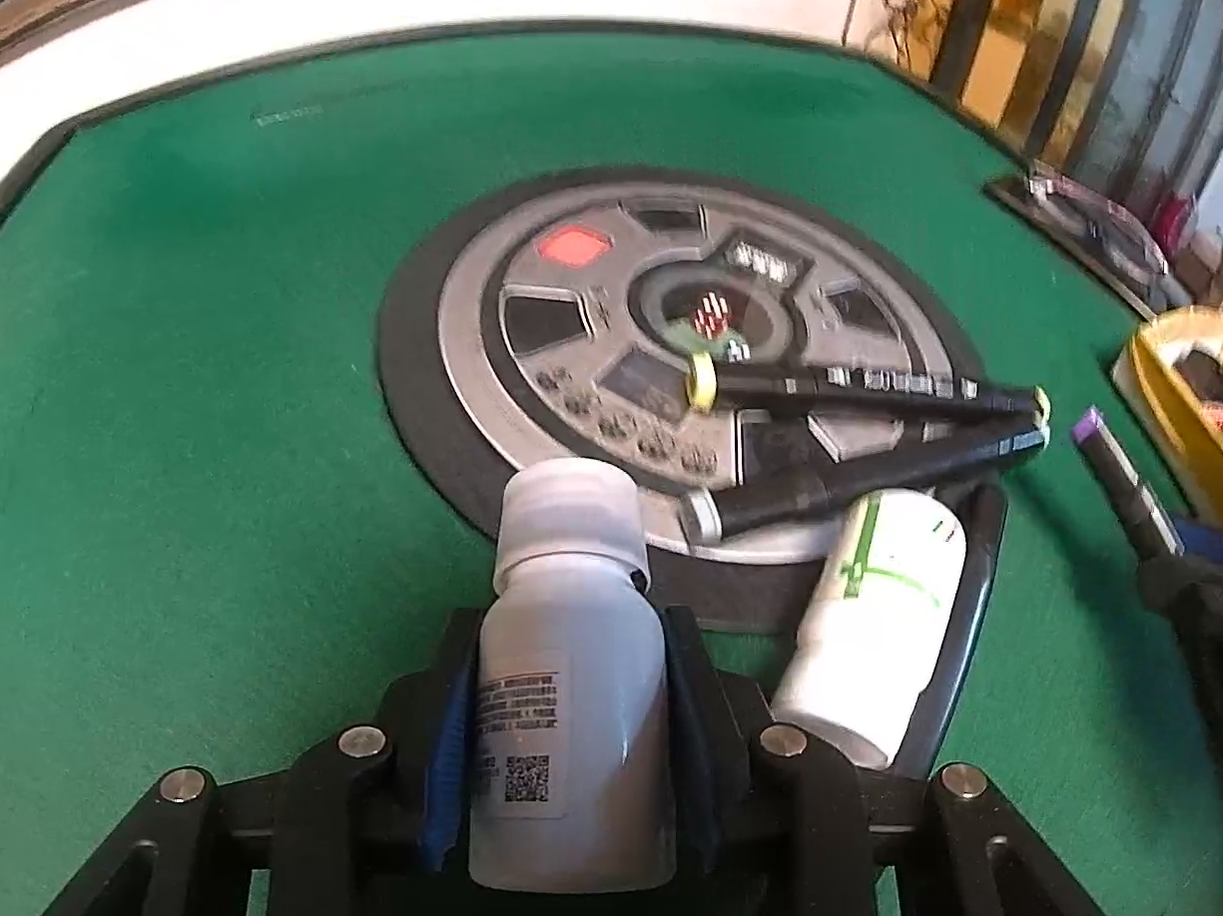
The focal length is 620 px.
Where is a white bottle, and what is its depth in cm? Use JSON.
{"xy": [569, 757], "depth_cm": 8.1}
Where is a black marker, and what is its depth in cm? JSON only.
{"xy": [786, 392], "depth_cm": 16.8}
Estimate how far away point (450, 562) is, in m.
0.145
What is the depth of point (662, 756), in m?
0.086
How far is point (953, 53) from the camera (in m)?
1.054
